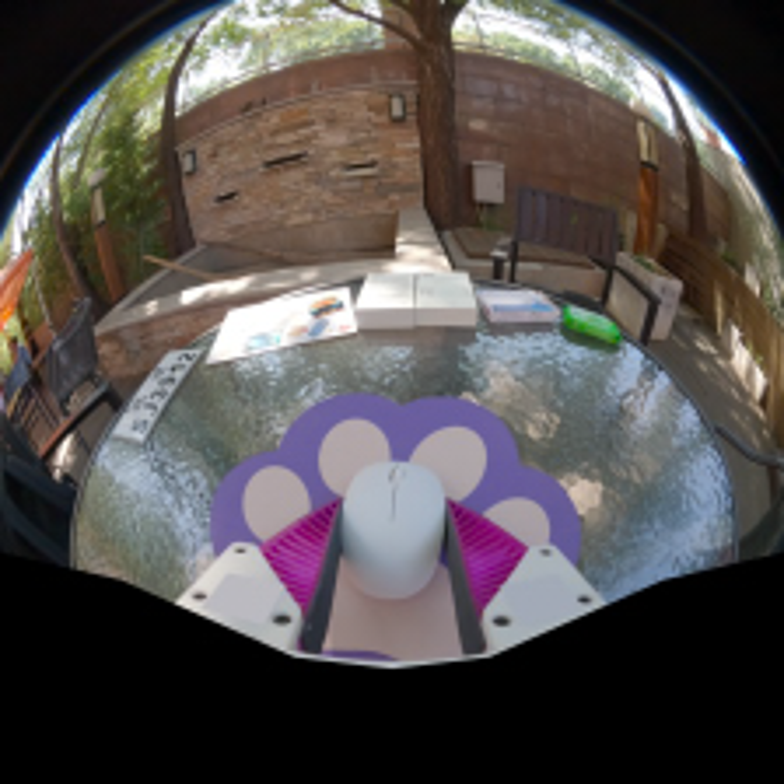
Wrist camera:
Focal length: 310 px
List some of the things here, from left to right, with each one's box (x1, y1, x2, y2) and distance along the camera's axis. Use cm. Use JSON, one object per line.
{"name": "tree", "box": [161, 14, 214, 256], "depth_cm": 259.9}
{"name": "white box", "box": [354, 273, 416, 329], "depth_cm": 38.2}
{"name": "white box", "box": [416, 273, 476, 329], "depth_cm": 37.8}
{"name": "gray electrical box", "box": [472, 161, 504, 203], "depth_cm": 232.3}
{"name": "white box", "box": [476, 290, 560, 322], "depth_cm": 37.9}
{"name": "dark wooden bench", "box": [490, 186, 662, 343], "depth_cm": 102.4}
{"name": "green plastic case", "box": [564, 304, 623, 343], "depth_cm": 34.0}

